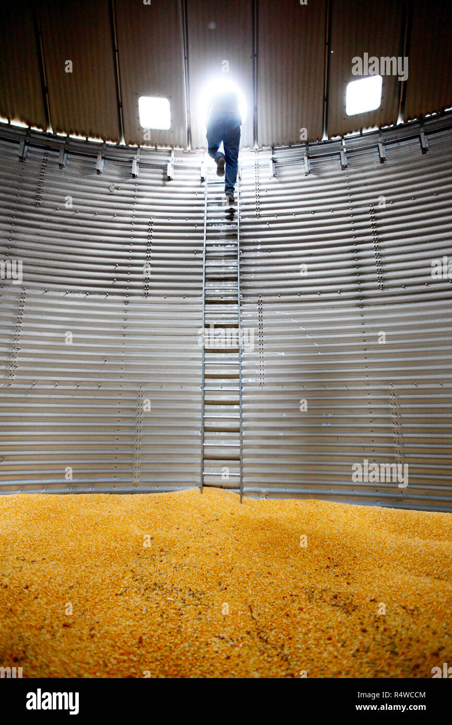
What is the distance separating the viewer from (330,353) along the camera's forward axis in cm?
483

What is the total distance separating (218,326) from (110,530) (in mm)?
3155

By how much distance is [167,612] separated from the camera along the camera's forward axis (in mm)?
1958

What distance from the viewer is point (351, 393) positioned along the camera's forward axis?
15.1 ft

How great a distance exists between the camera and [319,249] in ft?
17.7

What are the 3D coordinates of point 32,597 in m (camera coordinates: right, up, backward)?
(-1.25, -1.52, -2.03)

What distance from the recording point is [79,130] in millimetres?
6273

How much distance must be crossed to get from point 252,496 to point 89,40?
8.50 metres

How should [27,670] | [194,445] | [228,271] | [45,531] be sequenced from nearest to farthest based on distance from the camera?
[27,670] < [45,531] < [194,445] < [228,271]

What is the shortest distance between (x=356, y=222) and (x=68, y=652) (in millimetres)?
6263

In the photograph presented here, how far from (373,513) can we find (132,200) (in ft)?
20.9

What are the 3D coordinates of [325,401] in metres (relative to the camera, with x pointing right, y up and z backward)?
(1.47, -0.58, -4.61)

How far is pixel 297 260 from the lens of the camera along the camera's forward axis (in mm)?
5379

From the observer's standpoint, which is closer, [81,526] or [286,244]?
[81,526]

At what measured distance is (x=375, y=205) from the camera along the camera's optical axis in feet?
17.9

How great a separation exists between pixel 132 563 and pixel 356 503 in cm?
299

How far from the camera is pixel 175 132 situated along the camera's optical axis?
21.0 ft

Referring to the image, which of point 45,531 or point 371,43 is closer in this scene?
point 45,531

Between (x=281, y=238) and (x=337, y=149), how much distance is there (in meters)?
2.25

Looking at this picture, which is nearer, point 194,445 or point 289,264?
point 194,445

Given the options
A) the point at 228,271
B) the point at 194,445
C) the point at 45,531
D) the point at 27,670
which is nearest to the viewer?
the point at 27,670

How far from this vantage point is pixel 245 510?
3.71 m

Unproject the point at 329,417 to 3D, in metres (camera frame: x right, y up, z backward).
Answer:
(1.49, -0.79, -4.55)
